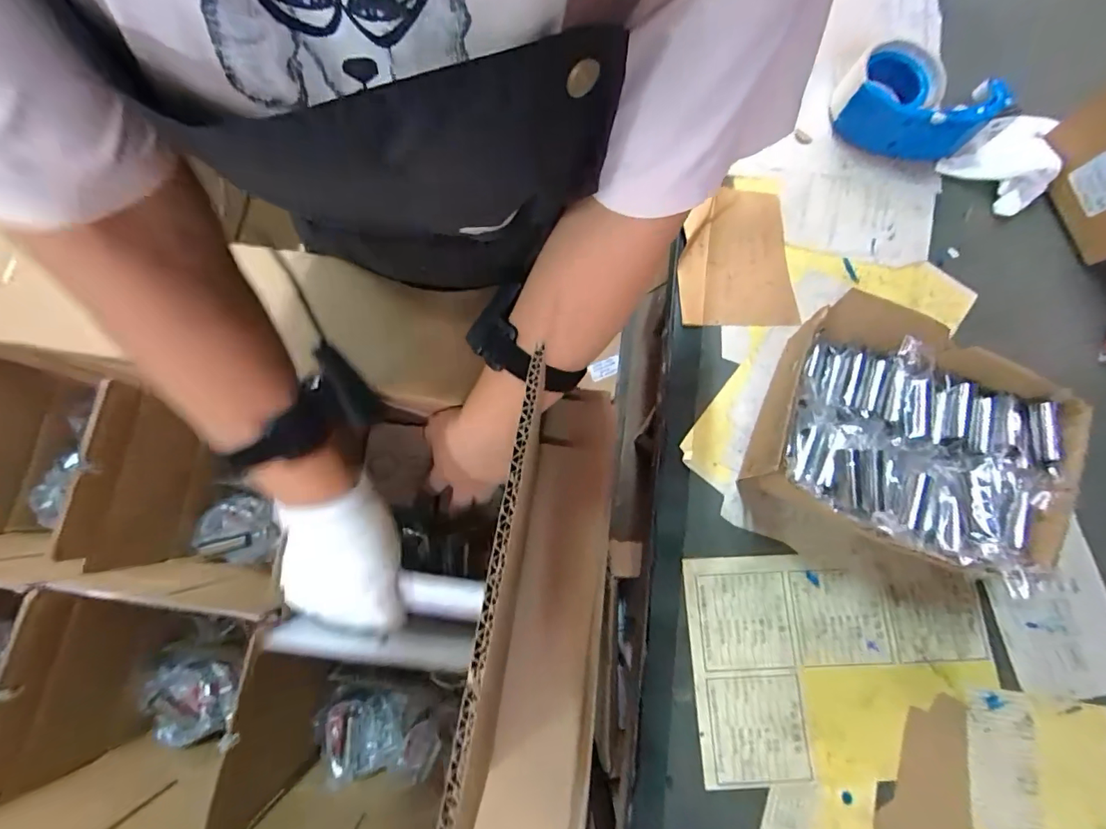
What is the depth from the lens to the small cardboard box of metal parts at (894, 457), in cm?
40.8
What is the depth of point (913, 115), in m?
0.473
